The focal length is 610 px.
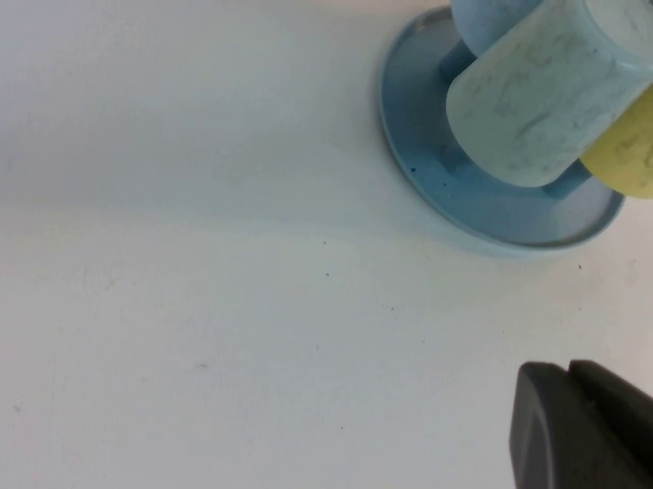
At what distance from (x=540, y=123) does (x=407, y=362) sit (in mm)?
145

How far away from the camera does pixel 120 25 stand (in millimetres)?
378

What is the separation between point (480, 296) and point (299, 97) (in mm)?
171

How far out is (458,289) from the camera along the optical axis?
0.378 m

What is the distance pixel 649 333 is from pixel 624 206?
96 mm

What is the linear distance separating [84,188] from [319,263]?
134 mm

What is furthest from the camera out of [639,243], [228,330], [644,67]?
[639,243]

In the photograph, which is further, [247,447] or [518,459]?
[247,447]

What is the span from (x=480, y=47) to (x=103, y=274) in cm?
24.6

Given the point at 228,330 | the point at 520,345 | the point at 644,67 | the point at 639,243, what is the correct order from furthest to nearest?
the point at 639,243 > the point at 520,345 > the point at 228,330 > the point at 644,67

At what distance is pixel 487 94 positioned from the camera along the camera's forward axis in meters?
0.309

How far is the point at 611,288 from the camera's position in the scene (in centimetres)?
41.5

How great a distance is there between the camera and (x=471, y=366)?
14.14 inches

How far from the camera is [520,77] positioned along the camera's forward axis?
0.963 feet

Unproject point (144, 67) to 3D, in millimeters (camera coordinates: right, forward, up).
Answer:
(-107, 371, 111)

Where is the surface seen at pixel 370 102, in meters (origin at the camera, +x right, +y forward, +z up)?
(0.032, 0.416, 0.102)

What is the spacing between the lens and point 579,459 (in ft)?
0.256

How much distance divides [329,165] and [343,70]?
0.078 metres

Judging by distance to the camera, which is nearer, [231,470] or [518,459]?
[518,459]

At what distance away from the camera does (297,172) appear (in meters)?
0.375

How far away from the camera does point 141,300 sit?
31.6cm

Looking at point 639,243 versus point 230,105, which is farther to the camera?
point 639,243

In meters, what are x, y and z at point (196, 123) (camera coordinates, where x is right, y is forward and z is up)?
(-0.075, 0.367, 0.077)
